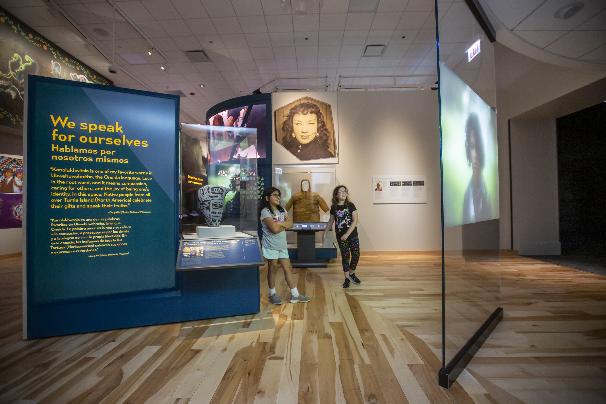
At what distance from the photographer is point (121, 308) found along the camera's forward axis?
263 centimetres

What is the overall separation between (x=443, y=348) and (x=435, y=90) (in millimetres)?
6140

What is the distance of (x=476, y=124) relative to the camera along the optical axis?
7.18 feet

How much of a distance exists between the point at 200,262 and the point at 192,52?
18.9 ft

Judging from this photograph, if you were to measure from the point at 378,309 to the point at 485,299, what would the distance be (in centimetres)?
105

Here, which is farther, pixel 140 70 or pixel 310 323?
pixel 140 70

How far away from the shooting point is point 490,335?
2.43 meters

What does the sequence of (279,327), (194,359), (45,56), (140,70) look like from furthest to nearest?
(140,70) → (45,56) → (279,327) → (194,359)

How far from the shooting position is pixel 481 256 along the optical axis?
2.23 m

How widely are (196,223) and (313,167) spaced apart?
3376 mm

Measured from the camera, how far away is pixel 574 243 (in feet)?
21.0

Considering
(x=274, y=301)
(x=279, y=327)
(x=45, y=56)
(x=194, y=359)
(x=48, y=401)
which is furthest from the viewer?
(x=45, y=56)

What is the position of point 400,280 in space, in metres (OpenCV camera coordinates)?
(1.45, 1.17, 4.21)

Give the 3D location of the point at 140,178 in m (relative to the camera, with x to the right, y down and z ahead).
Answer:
(-1.56, -0.23, 2.73)

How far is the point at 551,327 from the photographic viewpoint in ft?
8.43

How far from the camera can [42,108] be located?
8.11ft

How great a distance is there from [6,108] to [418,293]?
7868mm

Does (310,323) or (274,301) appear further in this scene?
(274,301)

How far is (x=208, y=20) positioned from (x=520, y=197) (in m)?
7.34

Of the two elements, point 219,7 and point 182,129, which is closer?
point 182,129

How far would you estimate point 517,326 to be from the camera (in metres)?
2.60

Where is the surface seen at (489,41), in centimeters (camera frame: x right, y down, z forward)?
(168, -144, 255)

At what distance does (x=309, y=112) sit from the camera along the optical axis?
6105mm
